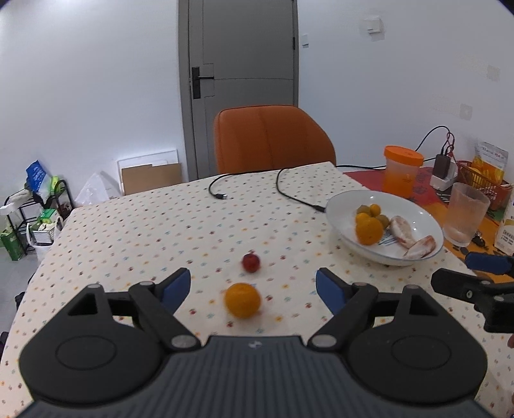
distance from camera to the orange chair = 780 mm
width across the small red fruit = 25 mm
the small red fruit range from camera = 301 mm
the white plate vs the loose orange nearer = the loose orange
